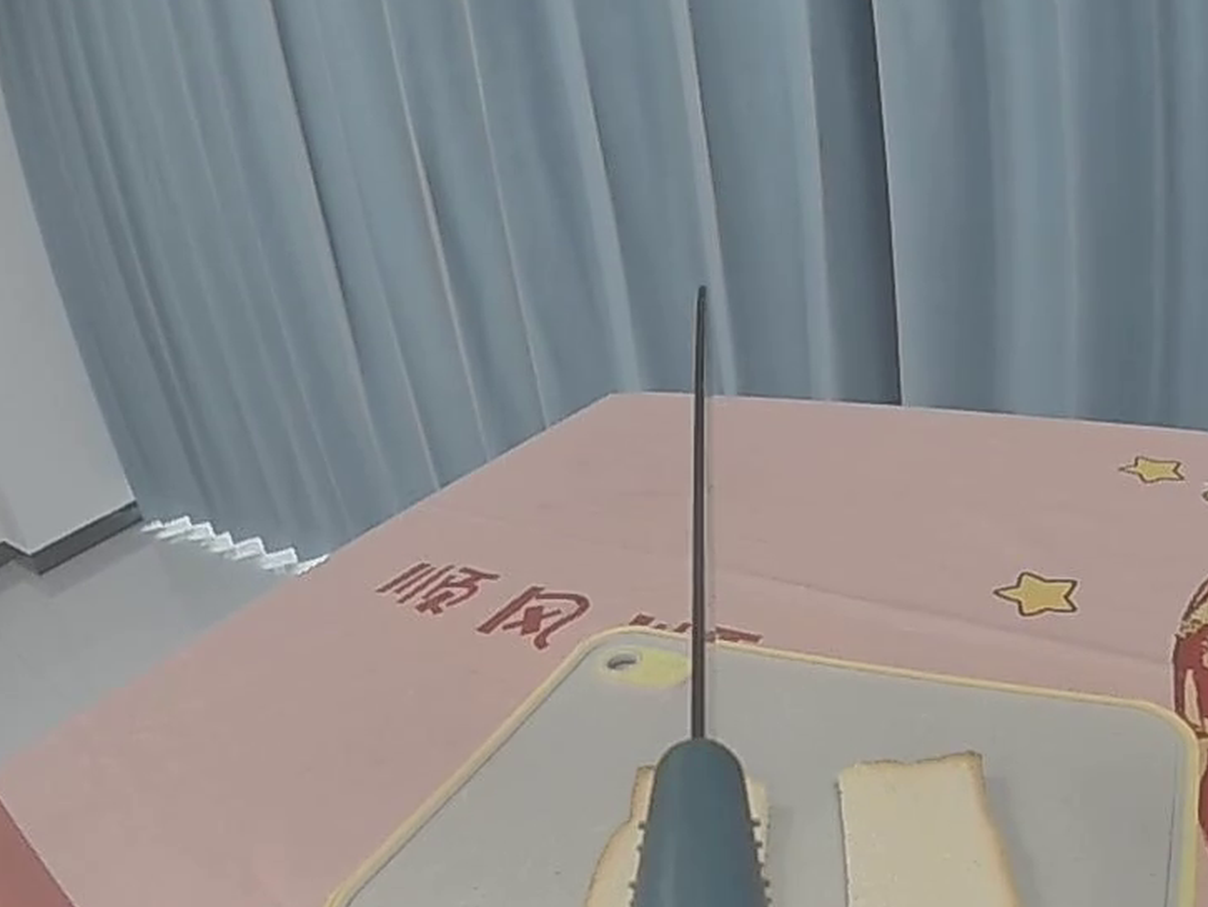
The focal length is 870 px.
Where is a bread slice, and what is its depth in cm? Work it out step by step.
Pixel: (927, 869)
Edges: (845, 871), (1008, 855)
Apparent size = sqrt((1008 - 845)**2 + (871 - 855)**2) = 164 px
Real size ~ 4.8 cm
Depth = focal length * real size / apparent size = 870 * 4.8 / 164 = 25.5 cm
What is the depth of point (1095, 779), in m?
0.27
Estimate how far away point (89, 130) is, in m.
2.02
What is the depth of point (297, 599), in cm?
49.0
